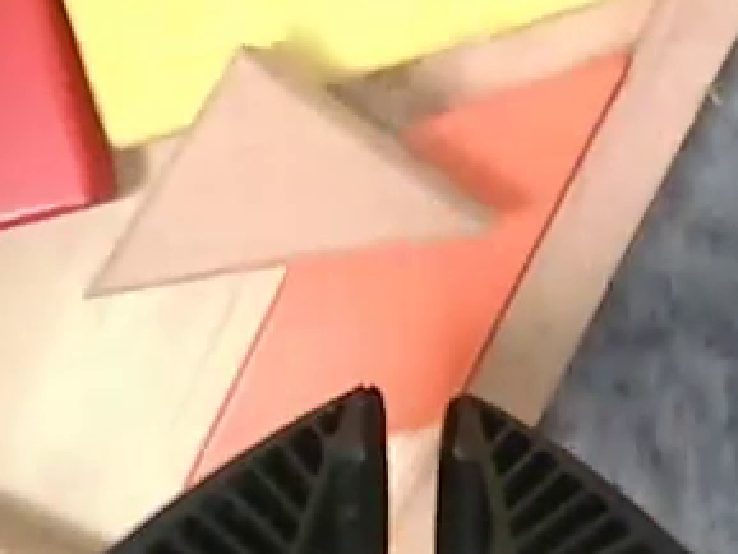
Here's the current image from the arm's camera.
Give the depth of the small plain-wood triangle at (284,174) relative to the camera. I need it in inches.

about 5.5in

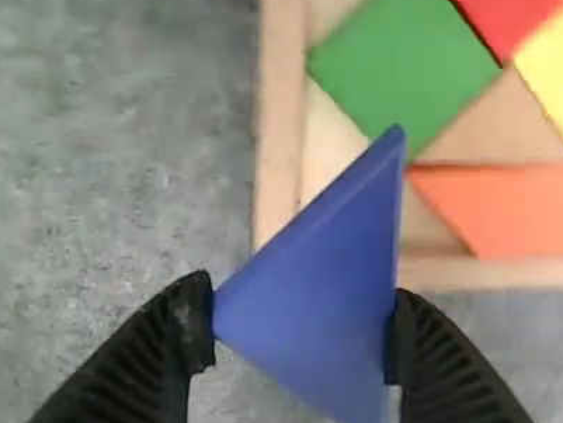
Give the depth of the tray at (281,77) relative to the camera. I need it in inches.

about 6.0in

